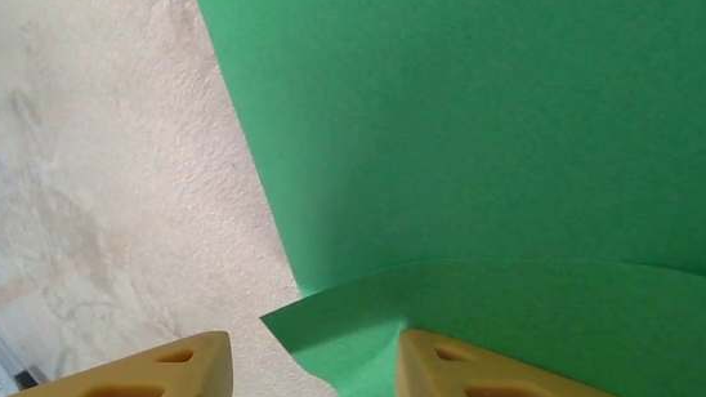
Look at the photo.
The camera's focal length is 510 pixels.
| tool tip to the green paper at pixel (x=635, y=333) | 53mm. |
